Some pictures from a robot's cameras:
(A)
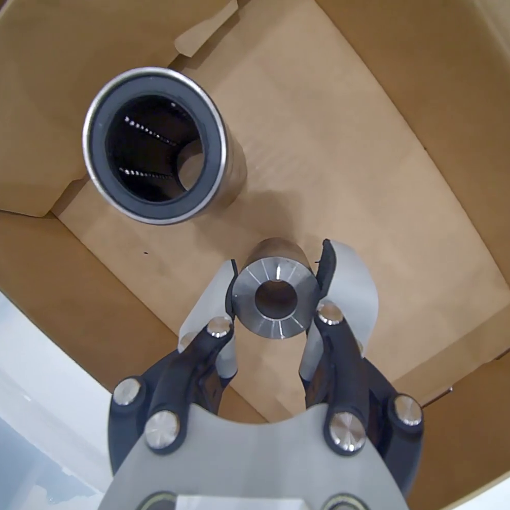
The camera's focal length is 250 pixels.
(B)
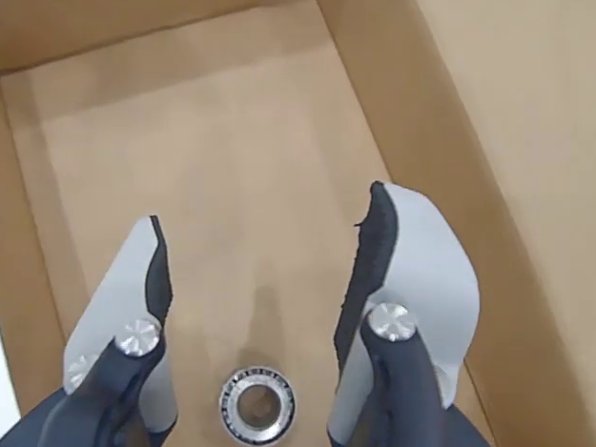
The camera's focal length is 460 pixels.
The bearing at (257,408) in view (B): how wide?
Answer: ~1.4 inches
